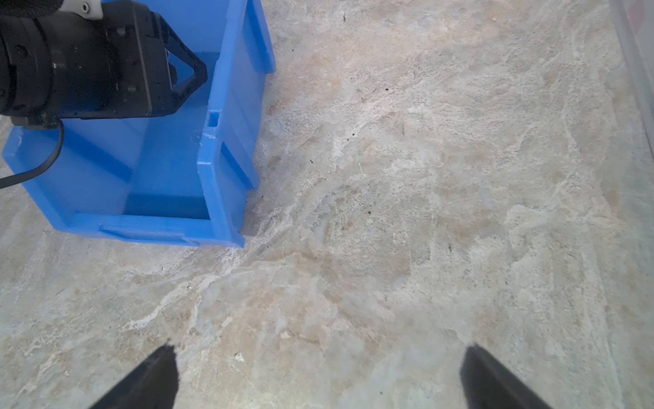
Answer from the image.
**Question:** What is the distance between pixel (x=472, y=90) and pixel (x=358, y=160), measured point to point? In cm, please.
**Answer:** 14.7 centimetres.

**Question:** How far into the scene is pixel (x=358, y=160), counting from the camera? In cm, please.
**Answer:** 30.9 centimetres.

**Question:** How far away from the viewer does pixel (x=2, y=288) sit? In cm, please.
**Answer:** 29.4 centimetres.

